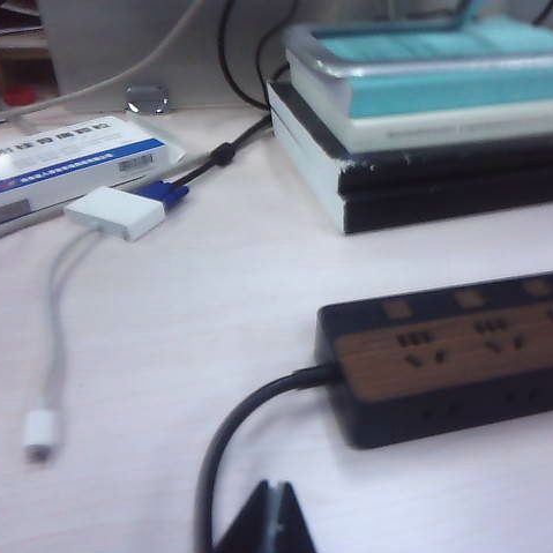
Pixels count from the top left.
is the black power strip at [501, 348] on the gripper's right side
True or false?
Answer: true
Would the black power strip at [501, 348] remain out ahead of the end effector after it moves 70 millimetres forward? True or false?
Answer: true
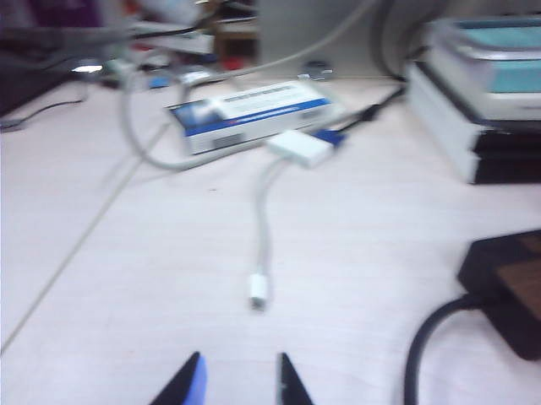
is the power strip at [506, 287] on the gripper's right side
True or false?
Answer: true
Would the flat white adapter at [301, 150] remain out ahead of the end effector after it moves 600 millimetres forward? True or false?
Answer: false
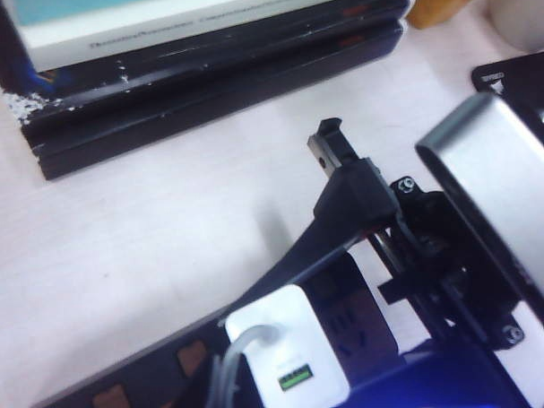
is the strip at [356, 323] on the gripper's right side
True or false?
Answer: true
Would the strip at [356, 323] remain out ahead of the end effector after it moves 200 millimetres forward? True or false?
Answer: false
